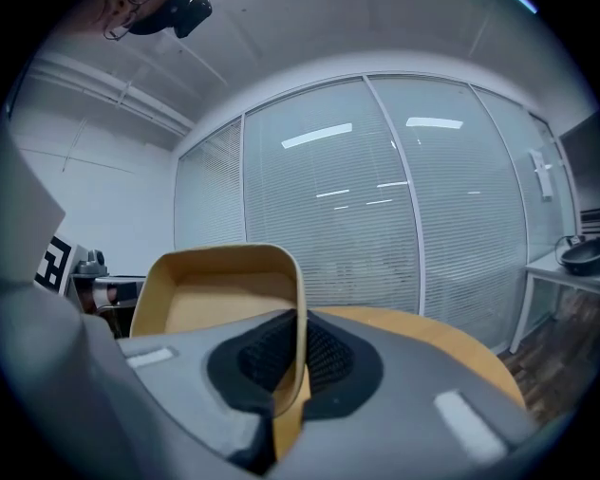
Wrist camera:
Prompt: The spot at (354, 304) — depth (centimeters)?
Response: 78.2 cm.

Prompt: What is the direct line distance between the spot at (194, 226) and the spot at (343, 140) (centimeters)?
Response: 149.7 cm.

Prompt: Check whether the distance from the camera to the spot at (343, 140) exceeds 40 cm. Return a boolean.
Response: True

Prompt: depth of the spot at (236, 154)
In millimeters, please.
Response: 1072 mm.

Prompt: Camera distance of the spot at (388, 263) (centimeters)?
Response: 72.4 cm.

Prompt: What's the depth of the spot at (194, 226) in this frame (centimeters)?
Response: 124.5 cm.

